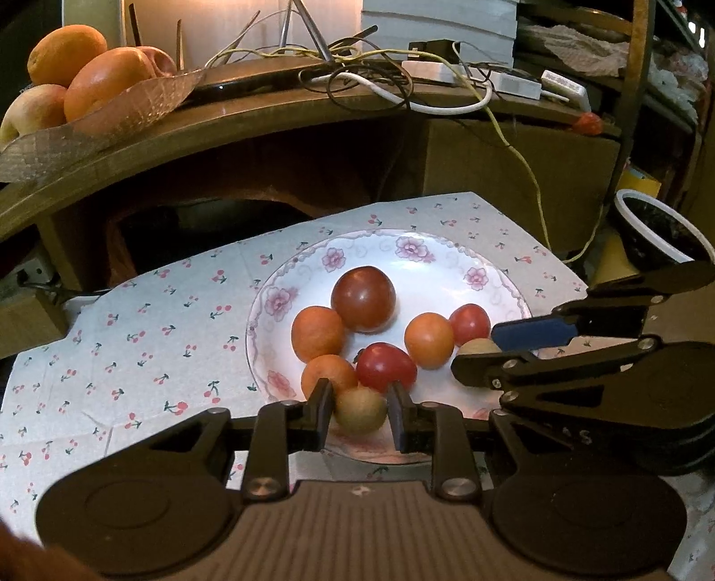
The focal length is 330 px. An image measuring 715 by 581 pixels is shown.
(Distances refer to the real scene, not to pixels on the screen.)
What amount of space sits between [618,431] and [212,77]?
18.20 inches

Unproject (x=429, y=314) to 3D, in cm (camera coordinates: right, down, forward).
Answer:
(4.1, 0.3, 19.5)

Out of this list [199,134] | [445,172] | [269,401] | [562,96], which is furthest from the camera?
[562,96]

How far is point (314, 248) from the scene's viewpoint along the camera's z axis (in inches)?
9.59

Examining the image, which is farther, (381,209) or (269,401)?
(381,209)

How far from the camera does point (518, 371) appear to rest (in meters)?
0.126

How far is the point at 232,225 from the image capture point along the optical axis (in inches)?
14.07

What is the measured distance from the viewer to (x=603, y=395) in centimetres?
7.9

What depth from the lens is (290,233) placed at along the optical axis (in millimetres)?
311

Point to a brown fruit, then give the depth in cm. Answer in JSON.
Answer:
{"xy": [359, 409], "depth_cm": 14.1}

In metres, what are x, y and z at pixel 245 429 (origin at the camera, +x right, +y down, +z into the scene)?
(-0.036, 0.037, 0.094)

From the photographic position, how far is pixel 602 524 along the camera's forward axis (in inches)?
1.52

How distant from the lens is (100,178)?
0.186m

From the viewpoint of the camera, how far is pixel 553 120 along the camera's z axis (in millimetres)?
356

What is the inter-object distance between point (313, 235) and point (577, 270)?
0.657 metres

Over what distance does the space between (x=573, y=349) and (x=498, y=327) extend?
9.0 cm

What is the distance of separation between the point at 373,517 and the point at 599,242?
0.714 meters

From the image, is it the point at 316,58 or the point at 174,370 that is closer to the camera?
the point at 174,370
